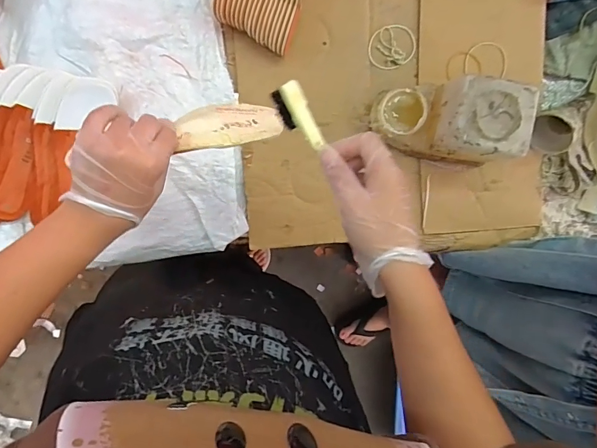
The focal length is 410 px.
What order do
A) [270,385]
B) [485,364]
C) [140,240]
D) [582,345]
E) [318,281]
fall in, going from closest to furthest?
[270,385] → [582,345] → [140,240] → [485,364] → [318,281]

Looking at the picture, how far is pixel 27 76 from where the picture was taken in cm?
54.9

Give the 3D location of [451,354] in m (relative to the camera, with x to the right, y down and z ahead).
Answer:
(0.127, 0.109, 0.348)

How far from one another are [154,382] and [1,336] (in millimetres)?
134

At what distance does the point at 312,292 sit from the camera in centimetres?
145.7

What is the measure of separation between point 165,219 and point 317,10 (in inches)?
15.87

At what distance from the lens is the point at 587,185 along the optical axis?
2.435 feet

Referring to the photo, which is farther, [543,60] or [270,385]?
[543,60]

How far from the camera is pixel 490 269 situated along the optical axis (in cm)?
68.0

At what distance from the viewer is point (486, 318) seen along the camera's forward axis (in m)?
0.695

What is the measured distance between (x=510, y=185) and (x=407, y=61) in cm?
27.5

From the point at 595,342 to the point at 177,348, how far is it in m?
0.501

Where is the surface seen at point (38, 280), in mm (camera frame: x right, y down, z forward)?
(-225, 49, 338)

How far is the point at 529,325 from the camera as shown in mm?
613

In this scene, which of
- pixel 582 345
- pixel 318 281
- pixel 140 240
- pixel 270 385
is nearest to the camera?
pixel 270 385

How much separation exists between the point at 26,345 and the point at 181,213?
113.0 cm

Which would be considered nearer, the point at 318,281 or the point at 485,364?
the point at 485,364

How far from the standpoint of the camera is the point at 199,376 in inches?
12.71

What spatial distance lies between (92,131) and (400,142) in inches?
18.71

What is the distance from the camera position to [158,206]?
2.031 ft

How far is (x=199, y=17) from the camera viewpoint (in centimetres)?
60.6

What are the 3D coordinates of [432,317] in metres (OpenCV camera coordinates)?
(0.113, 0.079, 0.350)

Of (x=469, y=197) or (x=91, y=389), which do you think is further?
(x=469, y=197)
